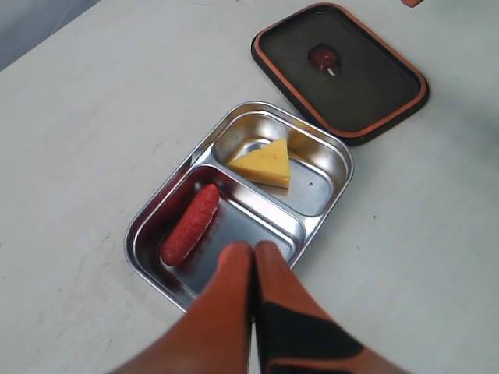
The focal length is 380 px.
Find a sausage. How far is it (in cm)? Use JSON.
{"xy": [196, 218], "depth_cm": 40.2}
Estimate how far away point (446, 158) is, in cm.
43.9
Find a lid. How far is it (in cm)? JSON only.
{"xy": [344, 78], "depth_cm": 50.2}
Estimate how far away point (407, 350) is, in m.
0.353
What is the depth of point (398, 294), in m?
0.376
